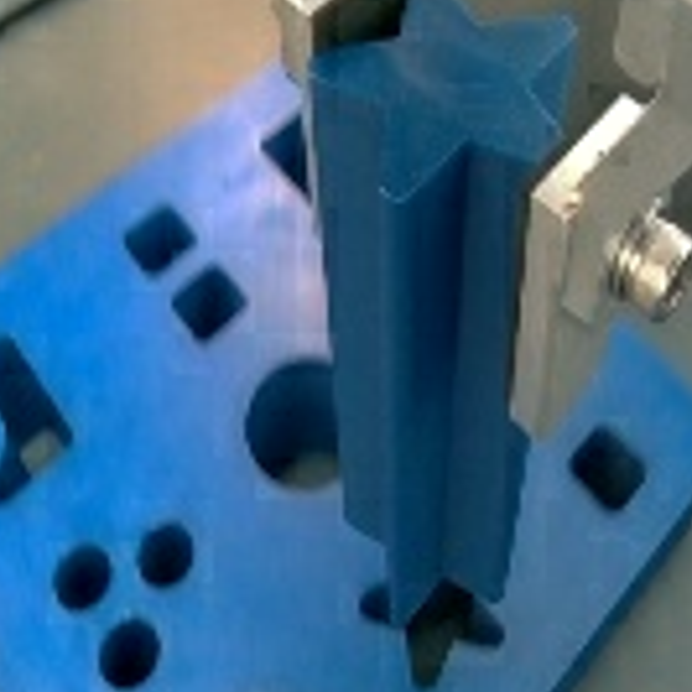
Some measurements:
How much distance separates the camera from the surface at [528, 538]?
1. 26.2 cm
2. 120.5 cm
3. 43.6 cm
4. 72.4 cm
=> 1
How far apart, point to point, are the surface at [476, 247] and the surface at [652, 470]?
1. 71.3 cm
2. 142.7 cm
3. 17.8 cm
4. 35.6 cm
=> 3
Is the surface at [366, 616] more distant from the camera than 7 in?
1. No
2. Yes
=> 2
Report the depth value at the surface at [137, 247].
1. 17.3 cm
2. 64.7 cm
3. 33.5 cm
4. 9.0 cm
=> 3
